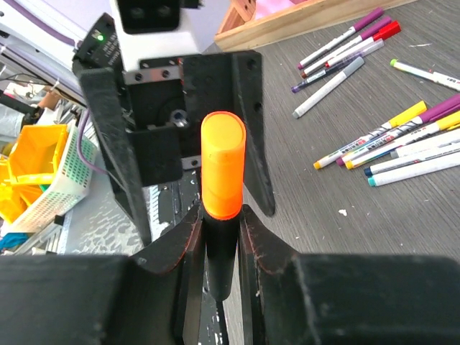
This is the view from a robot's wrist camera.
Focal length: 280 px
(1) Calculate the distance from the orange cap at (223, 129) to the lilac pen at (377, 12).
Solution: 45 centimeters
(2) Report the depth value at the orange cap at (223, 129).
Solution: 10 centimeters
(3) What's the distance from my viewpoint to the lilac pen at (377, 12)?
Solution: 42 centimeters
